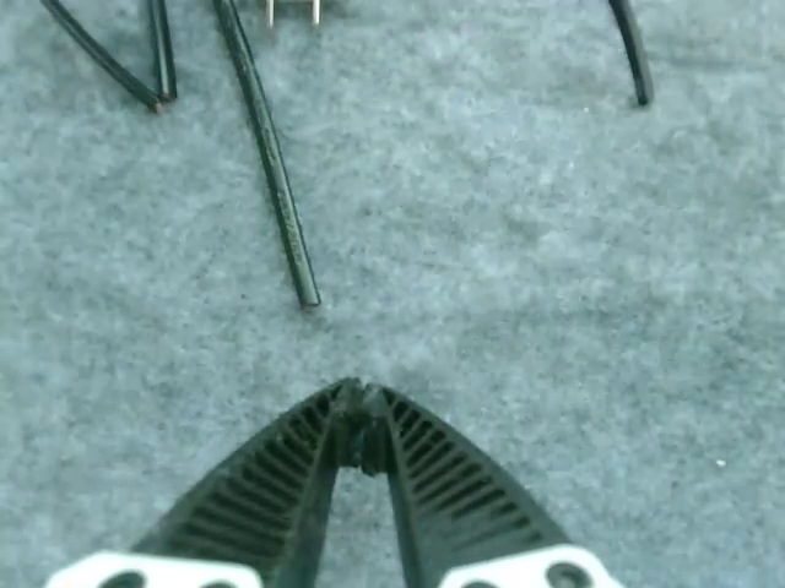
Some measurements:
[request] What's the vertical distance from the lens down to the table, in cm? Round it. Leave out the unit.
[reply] 14
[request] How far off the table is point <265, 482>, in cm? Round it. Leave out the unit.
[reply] 5
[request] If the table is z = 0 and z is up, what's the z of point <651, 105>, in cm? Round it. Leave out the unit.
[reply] 0
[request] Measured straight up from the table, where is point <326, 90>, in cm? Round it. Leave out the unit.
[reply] 0
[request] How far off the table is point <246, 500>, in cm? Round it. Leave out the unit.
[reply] 5
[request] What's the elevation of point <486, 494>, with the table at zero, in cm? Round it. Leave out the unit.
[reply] 5
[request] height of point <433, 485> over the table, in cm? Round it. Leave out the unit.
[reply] 5
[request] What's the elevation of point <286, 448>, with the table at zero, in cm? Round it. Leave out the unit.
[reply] 4
